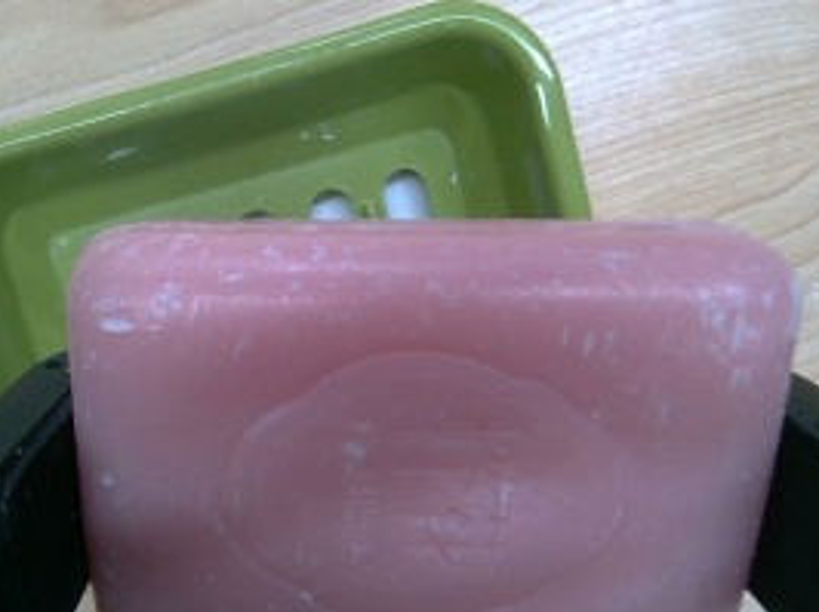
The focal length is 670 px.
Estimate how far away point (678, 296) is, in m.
0.061
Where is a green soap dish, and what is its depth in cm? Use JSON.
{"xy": [423, 96], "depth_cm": 14.4}
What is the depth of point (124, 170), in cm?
14.2
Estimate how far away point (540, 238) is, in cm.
6.3
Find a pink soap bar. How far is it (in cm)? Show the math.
Position in the image: (426, 422)
Edge pixels: (81, 447), (774, 447)
Size in the image = 774 - 81 = 693 px
Real size ~ 7.2 cm
Distance = focal length * real size / size in the image = 670 * 7.2 / 693 = 7.0 cm
